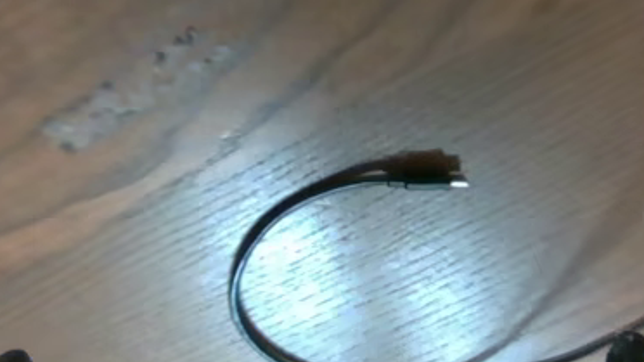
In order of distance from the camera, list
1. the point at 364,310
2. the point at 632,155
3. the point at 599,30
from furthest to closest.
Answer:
the point at 364,310 → the point at 632,155 → the point at 599,30

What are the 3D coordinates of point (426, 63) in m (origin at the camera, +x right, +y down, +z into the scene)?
(0.039, -0.044, 0.213)

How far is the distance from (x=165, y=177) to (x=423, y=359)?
0.155 m

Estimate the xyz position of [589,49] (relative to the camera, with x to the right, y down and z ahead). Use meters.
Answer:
(0.100, -0.049, 0.213)

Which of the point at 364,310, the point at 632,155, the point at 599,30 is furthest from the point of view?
the point at 364,310

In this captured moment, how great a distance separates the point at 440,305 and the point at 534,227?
0.185 ft

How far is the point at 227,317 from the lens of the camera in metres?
0.266

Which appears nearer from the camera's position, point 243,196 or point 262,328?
point 243,196

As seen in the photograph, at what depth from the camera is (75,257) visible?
24.7 cm

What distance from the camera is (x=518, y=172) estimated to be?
235 mm

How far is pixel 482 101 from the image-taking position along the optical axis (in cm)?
22.1

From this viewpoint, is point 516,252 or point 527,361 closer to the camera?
point 516,252

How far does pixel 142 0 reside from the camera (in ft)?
0.654

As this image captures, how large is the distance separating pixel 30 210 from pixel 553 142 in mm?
220

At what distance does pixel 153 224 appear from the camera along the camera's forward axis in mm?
241

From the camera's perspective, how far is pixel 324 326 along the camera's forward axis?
270 millimetres

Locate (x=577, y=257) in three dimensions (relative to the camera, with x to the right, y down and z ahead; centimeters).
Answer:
(11.5, 3.5, 25.6)

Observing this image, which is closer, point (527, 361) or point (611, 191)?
point (611, 191)

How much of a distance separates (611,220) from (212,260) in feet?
0.581

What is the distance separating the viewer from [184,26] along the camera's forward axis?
0.669 feet

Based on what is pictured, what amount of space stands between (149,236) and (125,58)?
79 millimetres

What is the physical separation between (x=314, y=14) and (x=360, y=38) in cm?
1.9

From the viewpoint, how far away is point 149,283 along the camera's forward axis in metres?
0.254
